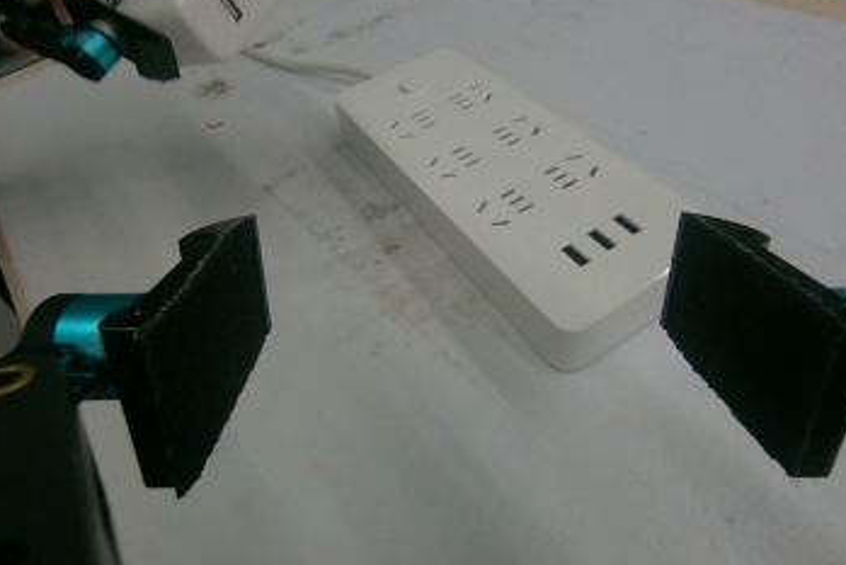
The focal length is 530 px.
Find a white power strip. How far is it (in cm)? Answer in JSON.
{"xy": [546, 217], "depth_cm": 23.0}
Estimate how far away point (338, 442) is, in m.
0.21
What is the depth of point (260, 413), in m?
0.22
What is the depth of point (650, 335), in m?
0.22
